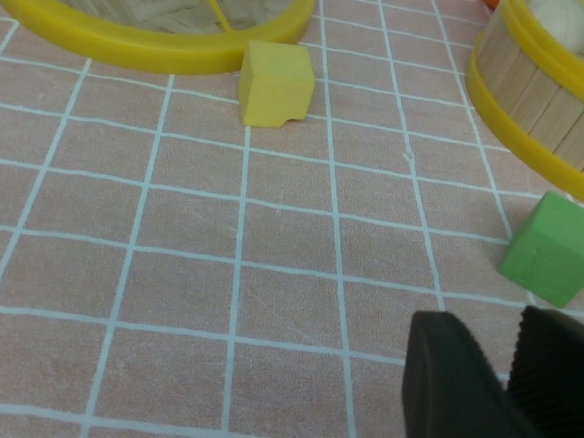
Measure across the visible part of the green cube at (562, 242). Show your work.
Real span ≈ 5.0 cm
Opposite edges: (533, 293), (583, 207)
Apparent span = √((583 − 533)² + (293 − 207)²) = 99 px
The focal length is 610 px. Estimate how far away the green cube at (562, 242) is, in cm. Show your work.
Distance from the camera = focal length × real span ÷ apparent span = 610 × 5.0 ÷ 99 = 30.8 cm
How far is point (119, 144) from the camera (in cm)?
33.1
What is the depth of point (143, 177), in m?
0.32
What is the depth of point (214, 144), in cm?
34.6
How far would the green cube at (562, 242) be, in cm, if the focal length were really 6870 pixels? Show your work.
Distance from the camera = focal length × real span ÷ apparent span = 6870 × 5.0 ÷ 99 = 347.0 cm
